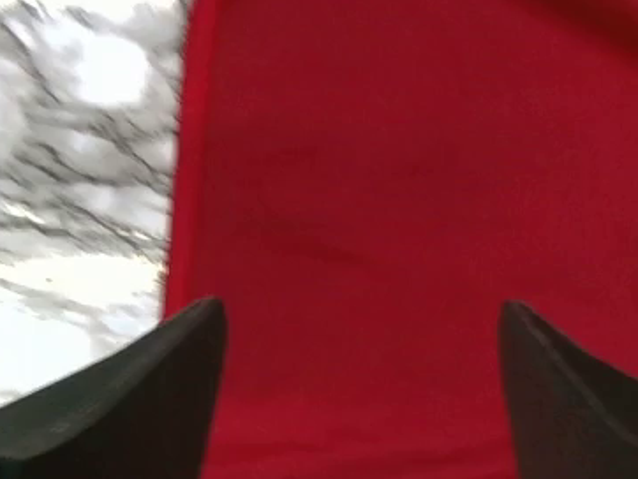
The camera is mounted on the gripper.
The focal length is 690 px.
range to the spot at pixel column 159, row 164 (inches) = 8.3
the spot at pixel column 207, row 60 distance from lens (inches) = 8.0
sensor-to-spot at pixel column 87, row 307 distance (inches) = 8.7
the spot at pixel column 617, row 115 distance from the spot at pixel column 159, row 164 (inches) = 5.8
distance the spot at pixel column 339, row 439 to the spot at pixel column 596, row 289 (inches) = 4.2
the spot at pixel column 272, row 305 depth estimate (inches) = 9.0
